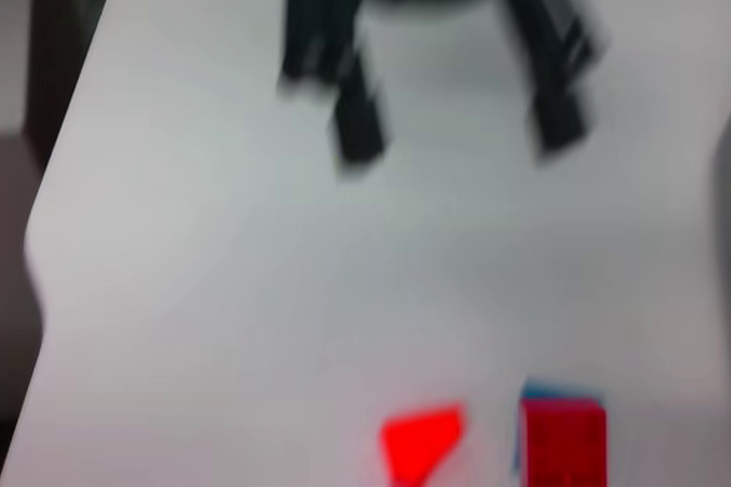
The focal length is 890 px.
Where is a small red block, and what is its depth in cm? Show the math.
Position in the image: (418, 441)
Endpoints: (386, 456), (457, 441)
Apparent span = √((457 − 386)² + (456 − 441)²) = 73 px
Physical span ≈ 2.7 cm
Depth = focal length × physical span ÷ apparent span = 890 × 2.7 ÷ 73 = 32.9 cm
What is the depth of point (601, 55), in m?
0.480
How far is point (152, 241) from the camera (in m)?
0.406
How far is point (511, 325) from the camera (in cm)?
38.3
